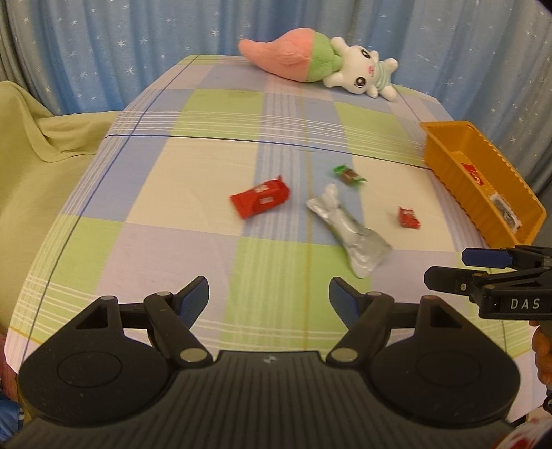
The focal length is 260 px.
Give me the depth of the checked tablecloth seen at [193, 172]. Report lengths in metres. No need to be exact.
0.34 m

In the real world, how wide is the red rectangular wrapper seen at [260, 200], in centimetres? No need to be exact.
3 cm

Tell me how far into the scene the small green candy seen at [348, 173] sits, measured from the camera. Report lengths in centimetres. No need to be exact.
34 cm

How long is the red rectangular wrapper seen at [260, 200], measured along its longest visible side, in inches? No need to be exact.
3 in

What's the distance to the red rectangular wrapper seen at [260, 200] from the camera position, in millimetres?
289 mm

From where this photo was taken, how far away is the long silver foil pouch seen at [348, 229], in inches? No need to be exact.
11 in

